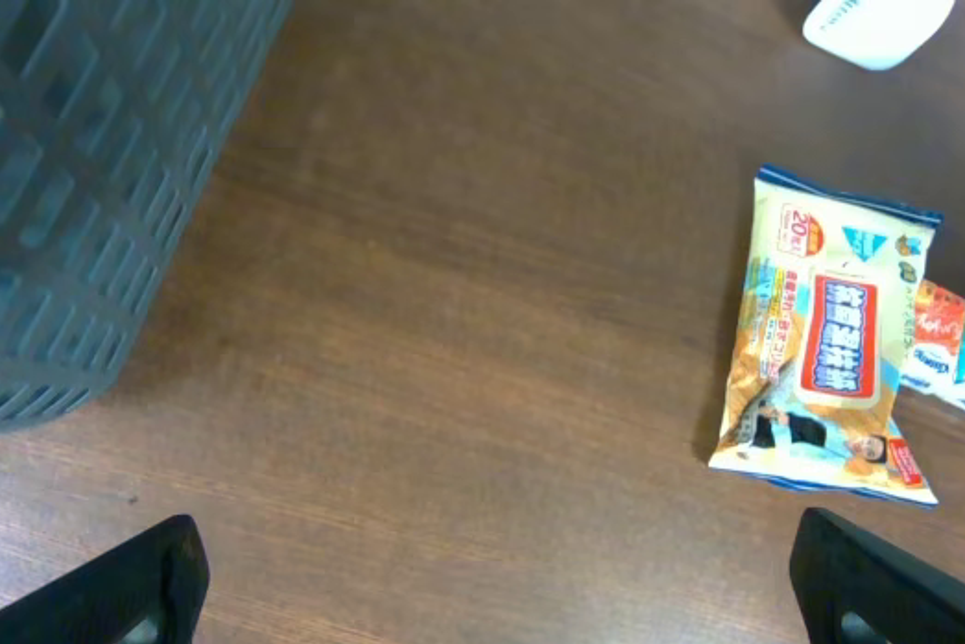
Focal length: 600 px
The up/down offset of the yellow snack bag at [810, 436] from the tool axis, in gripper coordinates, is 6.1in down.
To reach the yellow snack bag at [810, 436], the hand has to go right.
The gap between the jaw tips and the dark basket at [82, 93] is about 7.7in.
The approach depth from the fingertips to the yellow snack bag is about 9.6in.
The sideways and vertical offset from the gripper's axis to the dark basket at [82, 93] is 5.2in left and 2.3in up.
